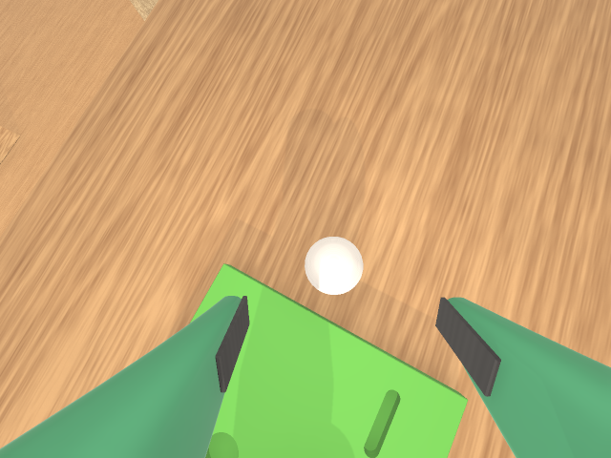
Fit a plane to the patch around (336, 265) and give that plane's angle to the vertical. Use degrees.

82

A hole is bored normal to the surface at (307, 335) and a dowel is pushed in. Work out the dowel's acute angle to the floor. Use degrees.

90

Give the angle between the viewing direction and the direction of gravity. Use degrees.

15

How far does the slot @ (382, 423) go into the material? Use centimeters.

0.7

